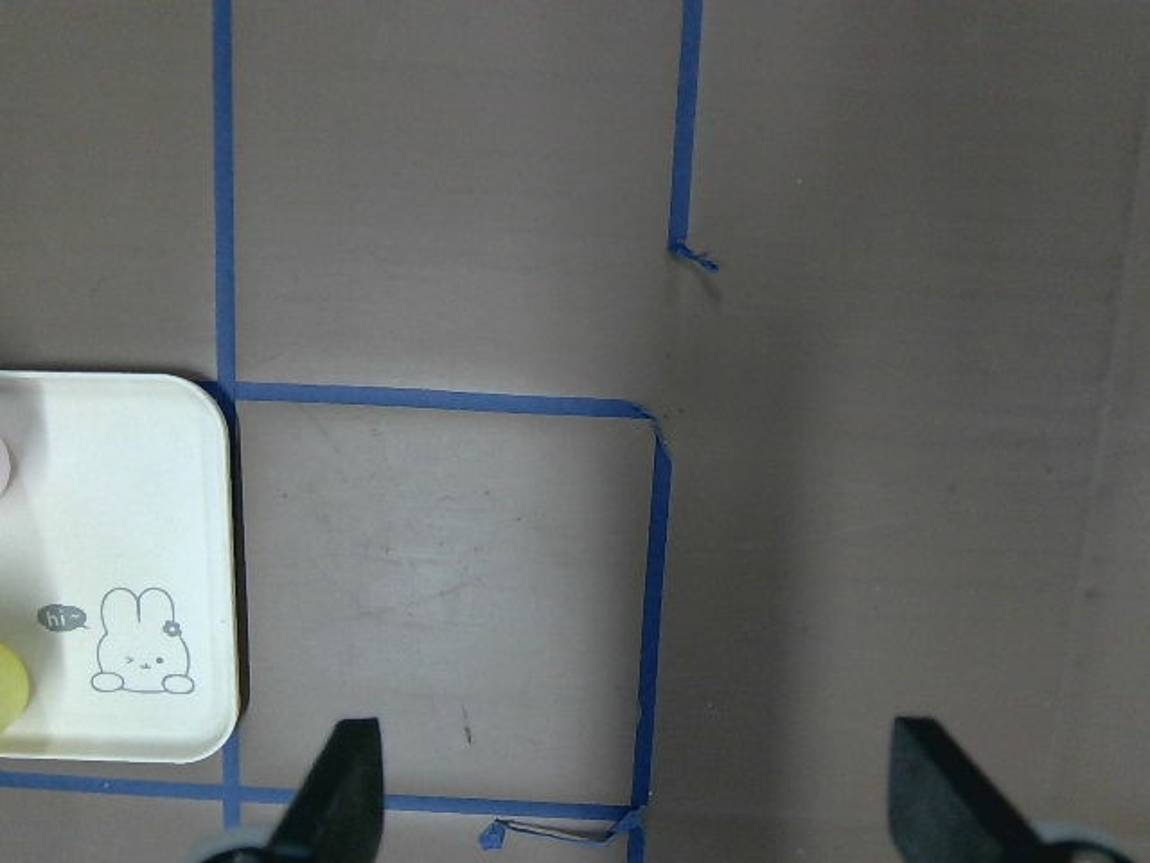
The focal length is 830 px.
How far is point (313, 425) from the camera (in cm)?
45.7
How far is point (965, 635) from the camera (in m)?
0.472
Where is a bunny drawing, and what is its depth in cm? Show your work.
Position in the image: (141, 651)
Edges: (142, 690), (145, 589)
Span in the image = sqrt((145 - 142)**2 + (690 - 589)**2) = 101 px
Real span ~ 6.0 cm
Depth = focal length * real span / span in the image = 830 * 6.0 / 101 = 49.3 cm
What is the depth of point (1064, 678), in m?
0.476
